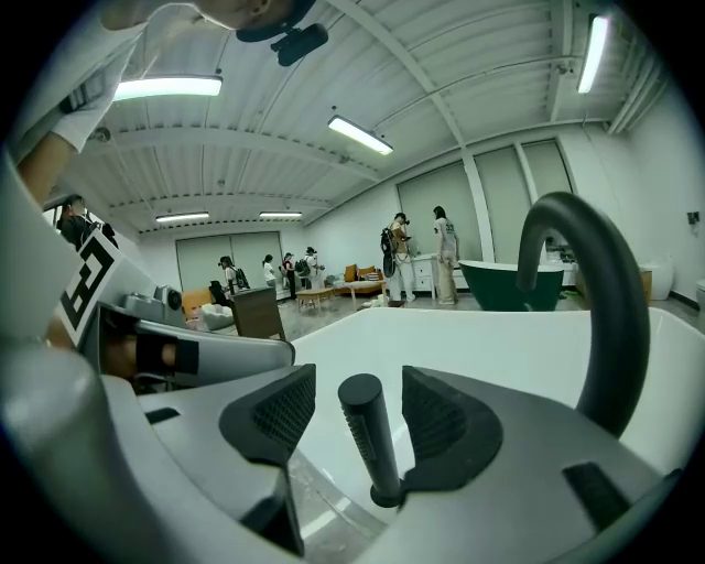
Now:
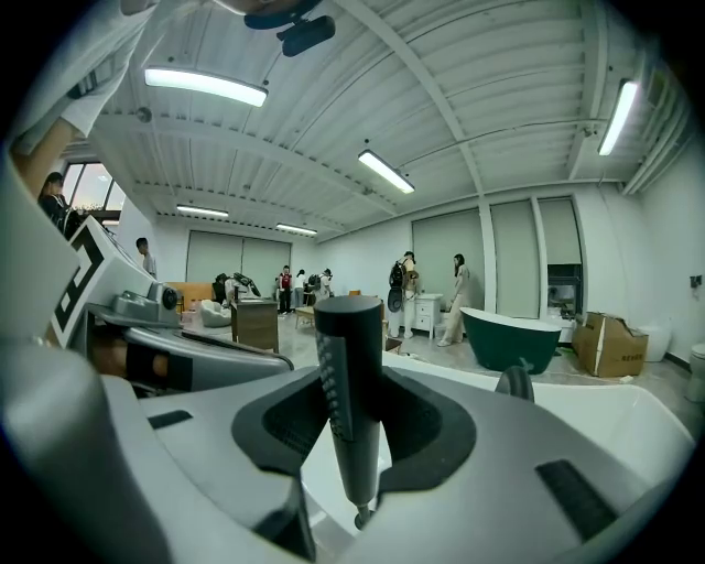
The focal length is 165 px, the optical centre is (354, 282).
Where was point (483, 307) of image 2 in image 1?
[481, 259]
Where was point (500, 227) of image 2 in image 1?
[487, 177]
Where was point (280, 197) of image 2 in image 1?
[257, 185]
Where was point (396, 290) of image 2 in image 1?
[389, 255]
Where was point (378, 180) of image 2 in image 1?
[353, 145]
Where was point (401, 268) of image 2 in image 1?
[388, 232]
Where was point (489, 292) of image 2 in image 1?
[486, 243]
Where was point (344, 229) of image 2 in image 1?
[329, 206]
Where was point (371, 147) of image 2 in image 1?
[340, 112]
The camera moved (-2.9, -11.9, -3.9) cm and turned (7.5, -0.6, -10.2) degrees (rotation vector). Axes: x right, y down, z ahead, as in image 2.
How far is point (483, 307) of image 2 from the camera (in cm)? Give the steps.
Same point in image 1: (481, 259)
Lens distortion: too large to triangulate
Estimated depth ~ 278.7 cm
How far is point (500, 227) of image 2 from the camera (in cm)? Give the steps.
Same point in image 1: (487, 177)
Lens distortion: too large to triangulate
Estimated depth ~ 251.1 cm
